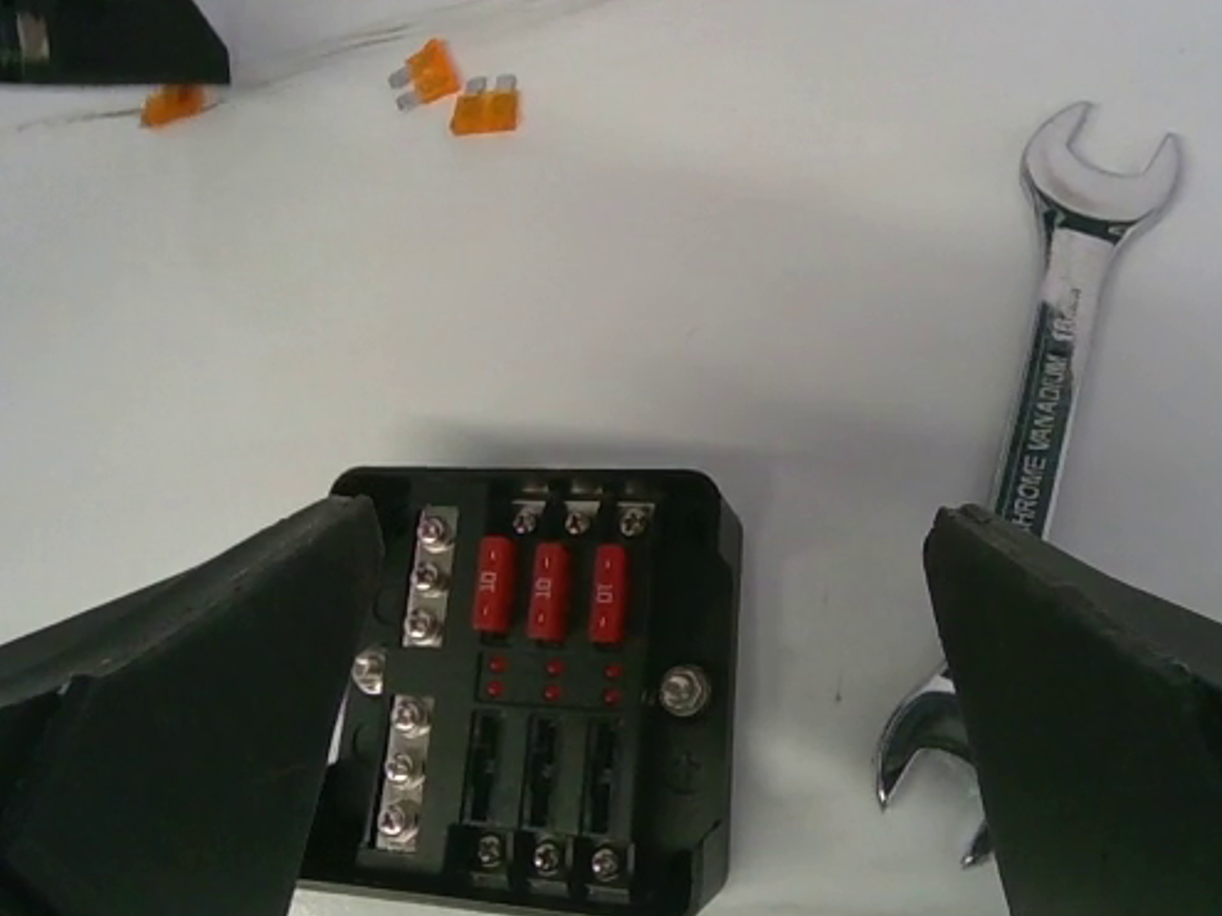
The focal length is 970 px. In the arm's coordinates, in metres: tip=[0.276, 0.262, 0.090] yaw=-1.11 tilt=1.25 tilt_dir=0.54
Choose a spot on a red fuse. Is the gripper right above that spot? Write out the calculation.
Red fuse: at (611, 586)
Going straight down, the gripper lands at: (707, 589)
Error right in the picture ≈ -0.017 m
Error up in the picture ≈ 0.000 m
Picture right, in the arm's axes = (cos(yaw), sin(yaw)) = (cos(-1.11), sin(-1.11)) = (0.445, -0.896)
Picture up, in the arm's axes = (-sin(yaw), cos(yaw)) = (0.896, 0.445)
Move = error right · picture right + error up · picture up = -0.017 · (0.445, -0.896) + 0.000 · (0.896, 0.445) = (-0.008, 0.015) m
Target = tip + move = (0.276, 0.262) + (-0.008, 0.015) = (0.268, 0.277) m
Distance to move = √((-0.008)² + 0.015²) = 0.017 m
Lined up (within 0.02 m)? 0.017 < 0.02, so yes
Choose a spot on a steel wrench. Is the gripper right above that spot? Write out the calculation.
Steel wrench: at (1094, 208)
Going straight down, the gripper lands at: (707, 589)
Error right in the picture ≈ 0.091 m
Error up in the picture ≈ 0.088 m
Picture right, in the arm's axes = (cos(yaw), sin(yaw)) = (cos(-1.11), sin(-1.11)) = (0.445, -0.896)
Picture up, in the arm's axes = (-sin(yaw), cos(yaw)) = (0.896, 0.445)
Move = error right · picture right + error up · picture up = 0.091 · (0.445, -0.896) + 0.088 · (0.896, 0.445) = (0.119, -0.042) m
Target = tip + move = (0.276, 0.262) + (0.119, -0.042) = (0.395, 0.220) m
Distance to move = √(0.119² + (-0.042)²) = 0.126 m
Lined up (within 0.02 m)? 0.126 ≥ 0.02, so no
